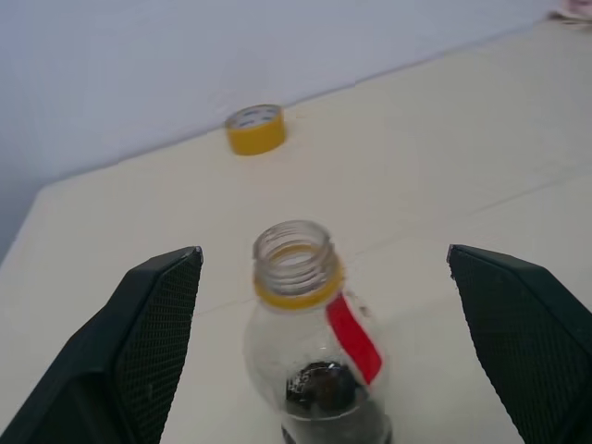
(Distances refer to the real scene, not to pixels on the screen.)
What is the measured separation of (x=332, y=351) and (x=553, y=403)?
3.03 inches

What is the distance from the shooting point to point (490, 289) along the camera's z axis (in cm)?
8.2

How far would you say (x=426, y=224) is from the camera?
32.7 centimetres

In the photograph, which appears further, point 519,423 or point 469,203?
point 469,203

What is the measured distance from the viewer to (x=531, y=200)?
1.042 feet

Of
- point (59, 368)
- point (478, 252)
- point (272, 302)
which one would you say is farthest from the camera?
point (272, 302)

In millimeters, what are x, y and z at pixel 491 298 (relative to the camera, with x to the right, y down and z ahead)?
(44, 16, 81)

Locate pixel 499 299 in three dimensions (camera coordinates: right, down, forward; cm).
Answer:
(4.5, 1.6, 7.8)

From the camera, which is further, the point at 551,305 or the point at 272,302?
the point at 272,302

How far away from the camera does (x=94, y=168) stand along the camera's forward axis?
609 mm

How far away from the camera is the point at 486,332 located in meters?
0.08

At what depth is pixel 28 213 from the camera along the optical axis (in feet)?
1.97

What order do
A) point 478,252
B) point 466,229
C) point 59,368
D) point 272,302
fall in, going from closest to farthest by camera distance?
point 59,368, point 478,252, point 272,302, point 466,229

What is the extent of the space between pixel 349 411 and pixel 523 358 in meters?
0.09

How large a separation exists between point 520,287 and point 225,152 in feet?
1.71

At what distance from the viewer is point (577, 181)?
0.32 m

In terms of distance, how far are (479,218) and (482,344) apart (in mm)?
262

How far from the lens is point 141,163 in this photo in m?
0.61

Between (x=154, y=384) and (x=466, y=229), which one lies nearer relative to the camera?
(x=154, y=384)

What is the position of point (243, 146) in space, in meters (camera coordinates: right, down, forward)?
(-0.073, -0.116, 0.529)

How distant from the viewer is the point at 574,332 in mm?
60
